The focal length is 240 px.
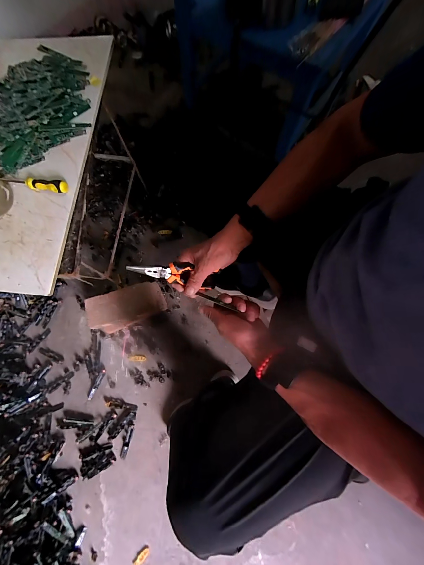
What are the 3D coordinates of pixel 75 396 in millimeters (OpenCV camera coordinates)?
(-442, 365, 726)

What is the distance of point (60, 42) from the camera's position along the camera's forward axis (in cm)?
48.2

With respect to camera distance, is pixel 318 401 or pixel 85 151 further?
pixel 85 151

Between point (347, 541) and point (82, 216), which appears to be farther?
point (347, 541)

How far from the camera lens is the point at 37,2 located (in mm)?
790

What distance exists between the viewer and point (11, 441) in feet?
2.10

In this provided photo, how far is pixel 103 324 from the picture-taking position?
28.32 inches

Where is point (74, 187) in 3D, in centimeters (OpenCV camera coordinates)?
(-26.3, -18.1, 42.7)

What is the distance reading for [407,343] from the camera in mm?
253

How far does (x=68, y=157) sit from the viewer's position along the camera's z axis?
43.8 centimetres

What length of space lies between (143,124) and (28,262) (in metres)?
0.78

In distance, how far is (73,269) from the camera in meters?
0.40

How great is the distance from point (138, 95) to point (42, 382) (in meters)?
1.12

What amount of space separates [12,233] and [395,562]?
3.856 feet

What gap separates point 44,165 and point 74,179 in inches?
2.84

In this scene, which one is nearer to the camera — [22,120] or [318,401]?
[318,401]

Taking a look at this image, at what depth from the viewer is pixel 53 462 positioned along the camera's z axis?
66.9cm

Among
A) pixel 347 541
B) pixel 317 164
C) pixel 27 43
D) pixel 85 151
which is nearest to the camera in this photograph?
pixel 317 164

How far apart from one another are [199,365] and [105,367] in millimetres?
310

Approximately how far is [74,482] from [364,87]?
1.62 metres

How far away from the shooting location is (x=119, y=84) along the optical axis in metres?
0.90

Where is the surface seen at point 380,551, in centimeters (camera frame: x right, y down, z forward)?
(42.4, 68.8, 64.6)

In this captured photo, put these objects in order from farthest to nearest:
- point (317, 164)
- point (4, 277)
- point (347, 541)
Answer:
point (347, 541) > point (4, 277) > point (317, 164)
